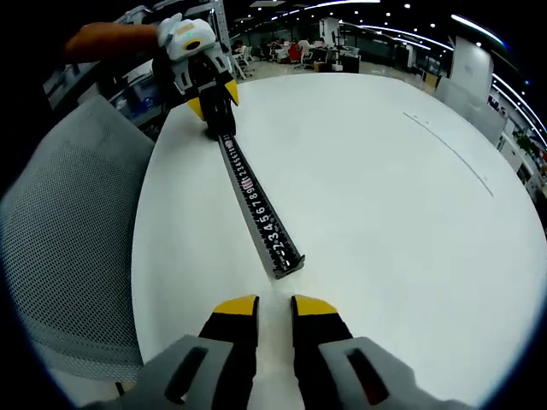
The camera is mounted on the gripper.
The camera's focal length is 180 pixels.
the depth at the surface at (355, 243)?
15 centimeters
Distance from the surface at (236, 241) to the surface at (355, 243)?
11 centimeters
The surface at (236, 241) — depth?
16 centimeters
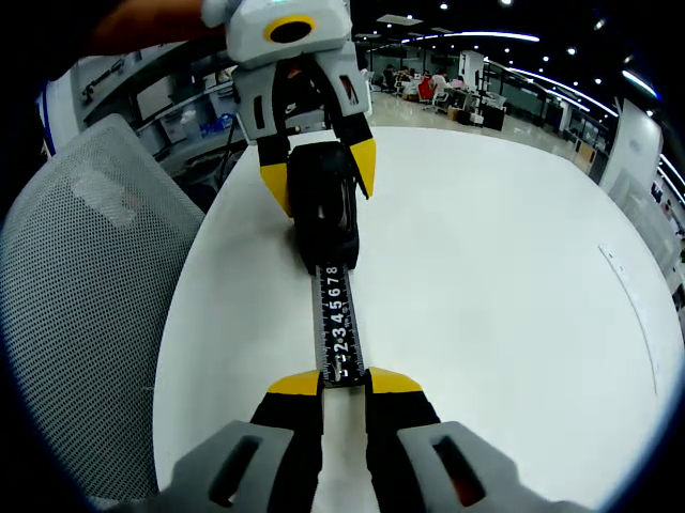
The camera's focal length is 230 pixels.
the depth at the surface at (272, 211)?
24 centimeters
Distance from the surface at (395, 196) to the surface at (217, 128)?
110 centimeters
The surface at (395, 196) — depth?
25 centimeters
